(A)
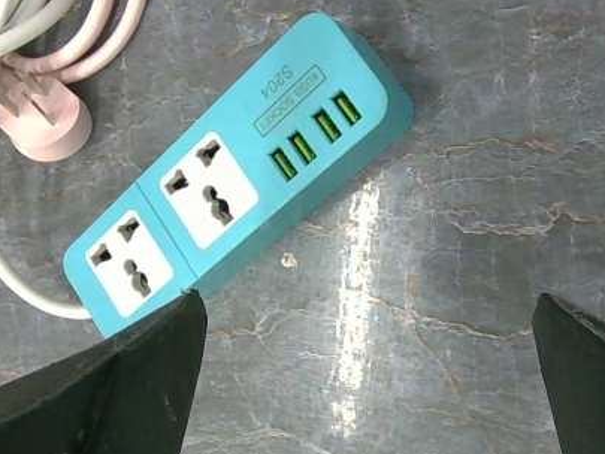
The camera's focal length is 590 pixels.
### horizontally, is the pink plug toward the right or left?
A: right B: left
B: left

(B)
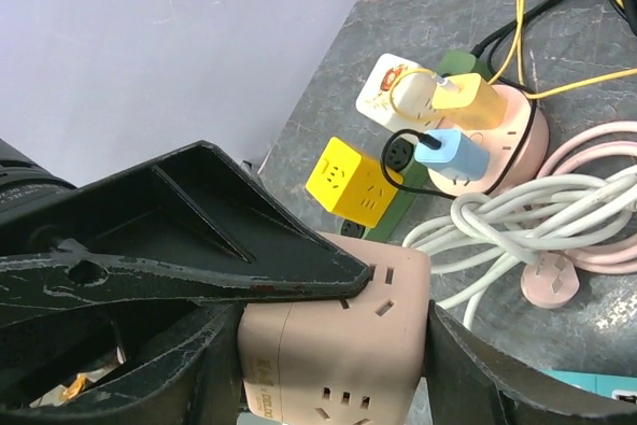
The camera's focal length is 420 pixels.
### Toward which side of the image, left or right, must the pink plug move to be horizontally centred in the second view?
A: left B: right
A: left

